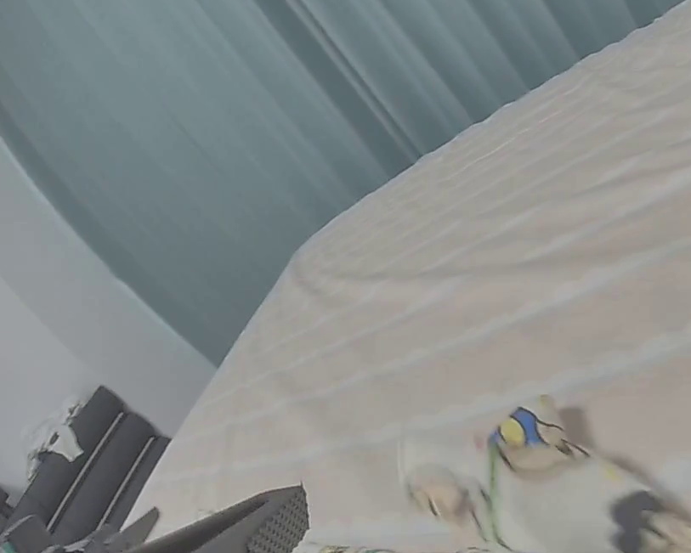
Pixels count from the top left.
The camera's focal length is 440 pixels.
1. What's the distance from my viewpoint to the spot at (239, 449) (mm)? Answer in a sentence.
The z-distance from the camera to the spot at (239, 449) is 519 mm.
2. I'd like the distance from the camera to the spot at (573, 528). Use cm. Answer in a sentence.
The camera sees the spot at (573, 528) at a depth of 13.1 cm.
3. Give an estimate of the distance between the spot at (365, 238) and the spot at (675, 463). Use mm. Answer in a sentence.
As the crow flies, the spot at (365, 238) to the spot at (675, 463) is 723 mm.
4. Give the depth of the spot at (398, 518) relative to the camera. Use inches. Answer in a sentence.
The spot at (398, 518) lies at roughly 9.7 in from the camera.
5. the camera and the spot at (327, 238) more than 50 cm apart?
yes
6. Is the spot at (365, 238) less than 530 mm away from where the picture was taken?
no
